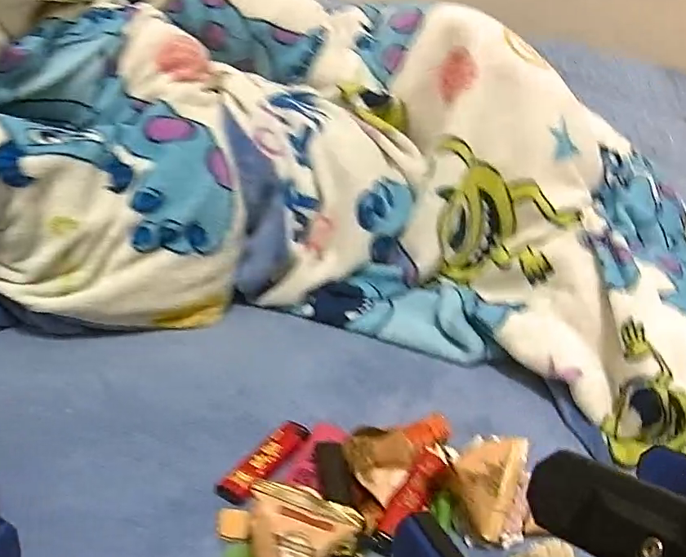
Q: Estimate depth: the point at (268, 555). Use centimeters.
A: I'd estimate 20.4 centimeters.
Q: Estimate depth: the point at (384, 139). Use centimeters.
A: I'd estimate 55.2 centimeters.
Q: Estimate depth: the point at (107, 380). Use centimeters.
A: I'd estimate 34.2 centimeters.
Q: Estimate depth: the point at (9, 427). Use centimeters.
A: I'd estimate 27.2 centimeters.
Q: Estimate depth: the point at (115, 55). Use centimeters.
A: I'd estimate 41.1 centimeters.
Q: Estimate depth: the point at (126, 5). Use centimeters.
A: I'd estimate 44.5 centimeters.
